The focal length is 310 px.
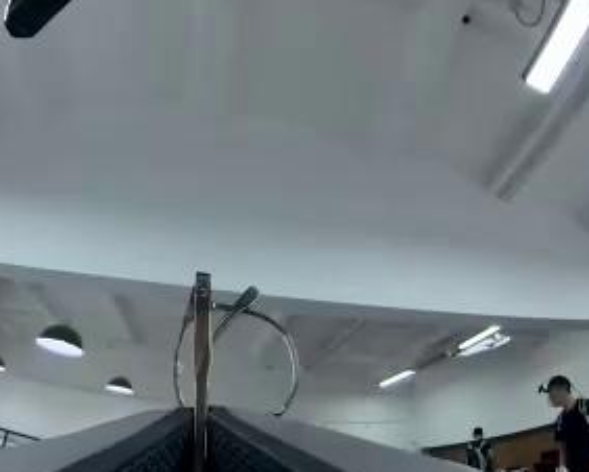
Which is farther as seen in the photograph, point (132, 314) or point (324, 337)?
point (324, 337)

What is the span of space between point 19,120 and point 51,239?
5.045ft

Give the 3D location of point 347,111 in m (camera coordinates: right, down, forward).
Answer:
(0.471, -1.038, 2.637)

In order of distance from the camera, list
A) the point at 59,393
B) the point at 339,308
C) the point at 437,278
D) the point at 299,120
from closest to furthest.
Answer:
the point at 339,308 → the point at 437,278 → the point at 299,120 → the point at 59,393

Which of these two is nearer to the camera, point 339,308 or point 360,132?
point 339,308

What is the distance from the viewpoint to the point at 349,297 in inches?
74.76

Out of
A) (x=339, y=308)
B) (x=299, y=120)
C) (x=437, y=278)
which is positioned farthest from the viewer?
(x=299, y=120)

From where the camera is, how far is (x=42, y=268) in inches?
55.30

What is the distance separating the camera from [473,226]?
2.707 meters

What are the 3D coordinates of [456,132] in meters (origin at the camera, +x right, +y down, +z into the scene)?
(1.489, -0.925, 2.799)

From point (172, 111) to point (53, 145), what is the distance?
1.051m

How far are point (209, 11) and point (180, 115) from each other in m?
0.904

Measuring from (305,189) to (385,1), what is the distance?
4.764ft

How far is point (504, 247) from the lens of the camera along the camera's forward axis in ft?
8.792

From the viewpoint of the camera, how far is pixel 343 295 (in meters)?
1.896

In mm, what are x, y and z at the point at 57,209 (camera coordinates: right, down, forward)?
(-1518, -190, 1671)

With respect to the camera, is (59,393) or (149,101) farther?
(59,393)

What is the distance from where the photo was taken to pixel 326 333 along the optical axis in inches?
235.69

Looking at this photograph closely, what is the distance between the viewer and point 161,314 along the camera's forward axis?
514.4cm

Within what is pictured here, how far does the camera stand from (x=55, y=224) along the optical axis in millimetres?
1602

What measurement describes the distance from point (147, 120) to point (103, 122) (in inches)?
14.98

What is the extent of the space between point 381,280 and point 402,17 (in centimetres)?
183.3

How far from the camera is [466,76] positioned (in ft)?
7.823
